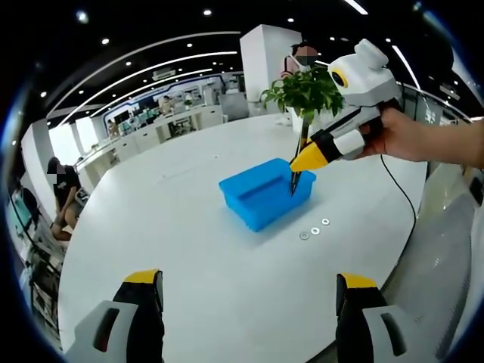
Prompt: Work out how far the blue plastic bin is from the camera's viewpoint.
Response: Approx. 35.8 centimetres.

